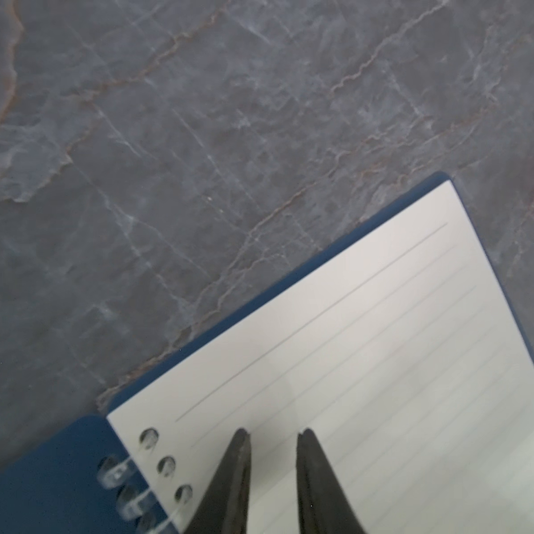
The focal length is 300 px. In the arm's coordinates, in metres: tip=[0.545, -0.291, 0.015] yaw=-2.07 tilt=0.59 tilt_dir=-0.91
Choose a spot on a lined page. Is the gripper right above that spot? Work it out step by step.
Lined page: at (386, 357)
Where the gripper would land: (270, 429)
Error right in the picture ≈ 0.046 m
Error up in the picture ≈ 0.020 m
Picture right, in the arm's axes = (cos(yaw), sin(yaw)) = (cos(-2.07), sin(-2.07)) = (-0.479, -0.878)
Picture up, in the arm's axes = (-sin(yaw), cos(yaw)) = (0.878, -0.479)
Move = error right × picture right + error up × picture up = 0.046 × (-0.479, -0.878) + 0.020 × (0.878, -0.479) = (-0.004, -0.050) m
Goal = tip + move = (0.545, -0.291) + (-0.004, -0.050) = (0.541, -0.341) m
Distance to move = √((-0.004)² + (-0.050)²) = 0.050 m
Lined up (within 0.02 m)? 0.050 ≥ 0.02, so no
